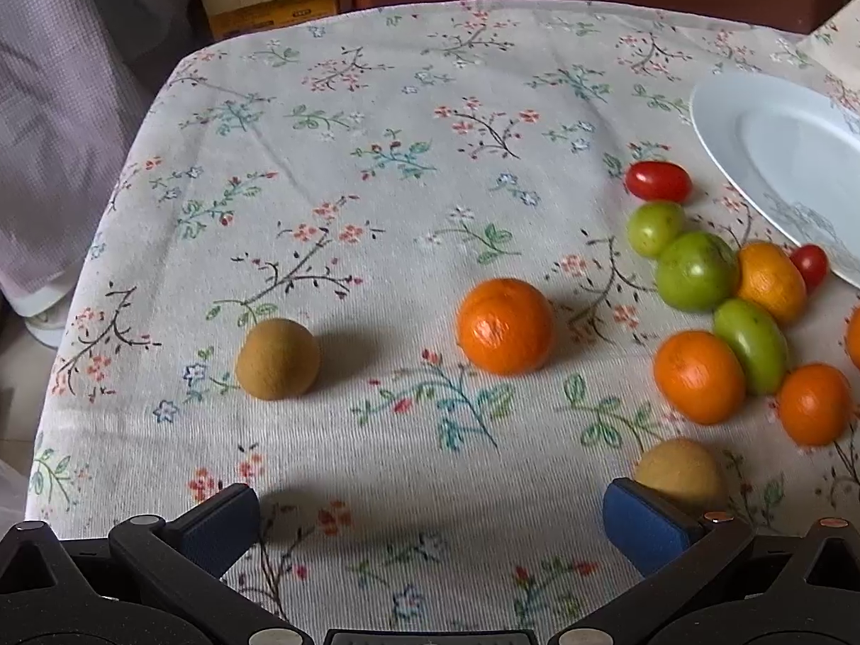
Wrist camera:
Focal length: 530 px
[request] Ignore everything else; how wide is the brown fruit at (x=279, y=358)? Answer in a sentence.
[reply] That'd be about 26 millimeters.
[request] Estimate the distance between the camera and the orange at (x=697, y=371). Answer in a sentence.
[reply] That's 148 millimeters.
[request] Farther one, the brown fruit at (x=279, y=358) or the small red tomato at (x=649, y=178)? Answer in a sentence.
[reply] The small red tomato is deeper.
